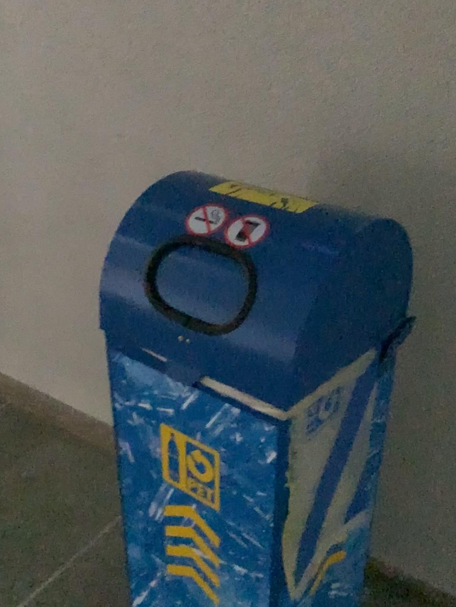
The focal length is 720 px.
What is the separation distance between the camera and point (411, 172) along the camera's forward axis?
4.49ft

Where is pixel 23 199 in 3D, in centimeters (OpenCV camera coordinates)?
(-59, -30, 207)

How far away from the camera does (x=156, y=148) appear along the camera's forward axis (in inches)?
67.2

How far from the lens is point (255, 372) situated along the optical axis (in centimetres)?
102

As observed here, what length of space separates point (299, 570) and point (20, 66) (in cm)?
140

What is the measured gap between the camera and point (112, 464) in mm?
2204

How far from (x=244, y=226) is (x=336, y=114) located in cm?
45

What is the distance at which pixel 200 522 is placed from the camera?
49.3 inches

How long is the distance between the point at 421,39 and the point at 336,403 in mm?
638

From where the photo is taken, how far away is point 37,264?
7.07ft

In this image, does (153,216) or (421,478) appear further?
(421,478)

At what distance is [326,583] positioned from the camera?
1427 mm

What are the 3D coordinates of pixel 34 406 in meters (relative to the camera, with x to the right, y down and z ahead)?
(-0.66, 0.35, 2.44)

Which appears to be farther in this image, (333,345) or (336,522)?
(336,522)

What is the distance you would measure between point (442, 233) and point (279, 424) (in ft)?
1.86

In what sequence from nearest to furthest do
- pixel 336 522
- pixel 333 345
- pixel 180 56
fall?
pixel 333 345 < pixel 336 522 < pixel 180 56

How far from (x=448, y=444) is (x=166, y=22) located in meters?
1.08

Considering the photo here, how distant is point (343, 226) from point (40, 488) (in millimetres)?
1451

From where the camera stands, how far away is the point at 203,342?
3.49 ft

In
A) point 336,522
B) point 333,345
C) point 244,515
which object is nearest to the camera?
point 333,345

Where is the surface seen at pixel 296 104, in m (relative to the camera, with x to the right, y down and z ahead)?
(0.13, -0.39, 1.45)

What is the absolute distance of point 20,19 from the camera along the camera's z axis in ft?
5.87
